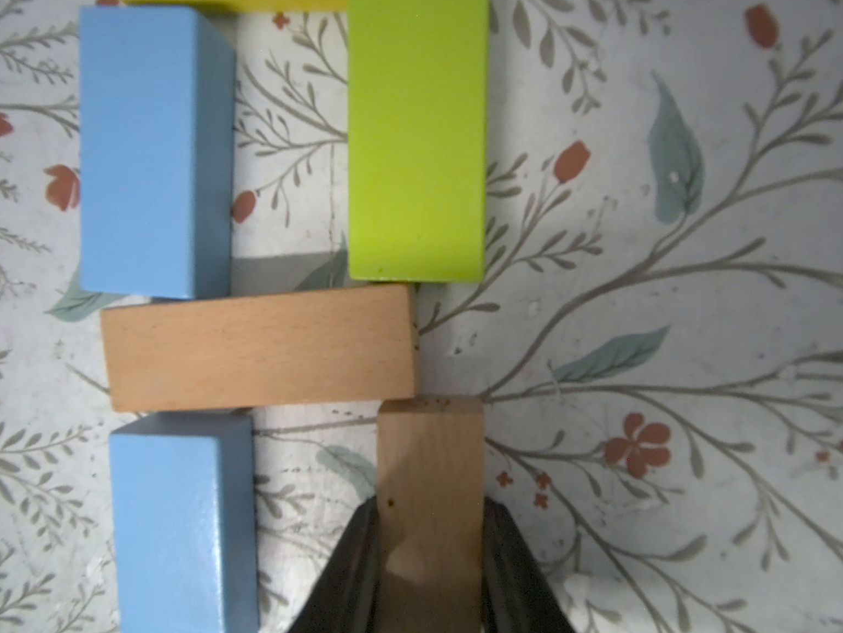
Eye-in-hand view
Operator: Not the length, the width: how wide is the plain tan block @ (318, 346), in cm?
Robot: 2.4 cm
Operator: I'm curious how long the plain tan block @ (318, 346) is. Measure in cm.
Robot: 7.6 cm
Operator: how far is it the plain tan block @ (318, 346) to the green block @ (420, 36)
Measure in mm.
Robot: 66 mm
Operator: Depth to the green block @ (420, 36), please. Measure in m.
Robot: 0.077 m
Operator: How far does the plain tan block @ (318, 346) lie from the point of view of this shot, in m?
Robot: 0.084 m
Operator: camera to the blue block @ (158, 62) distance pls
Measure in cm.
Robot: 8.2 cm
